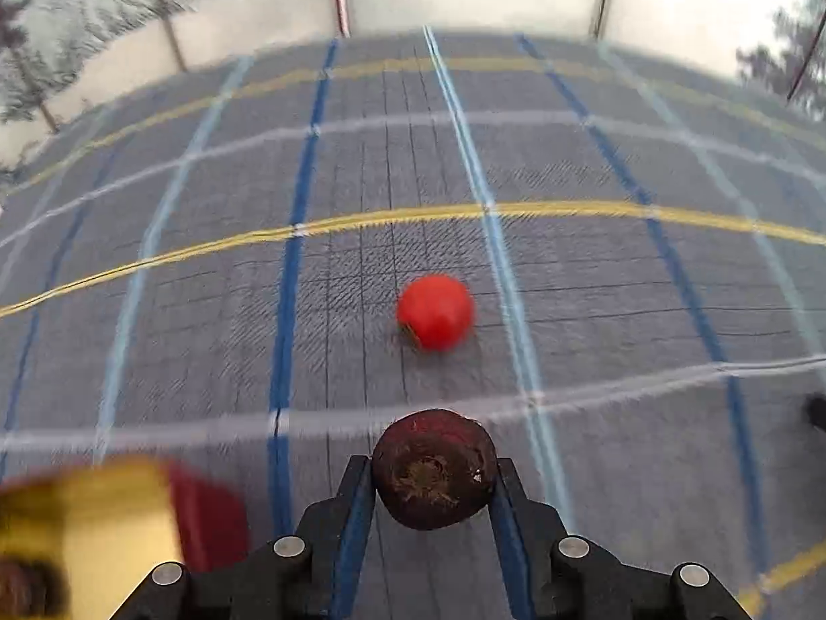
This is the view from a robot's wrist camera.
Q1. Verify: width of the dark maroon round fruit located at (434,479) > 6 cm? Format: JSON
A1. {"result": false}

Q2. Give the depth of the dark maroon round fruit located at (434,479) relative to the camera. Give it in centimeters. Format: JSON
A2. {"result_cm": 10.5}

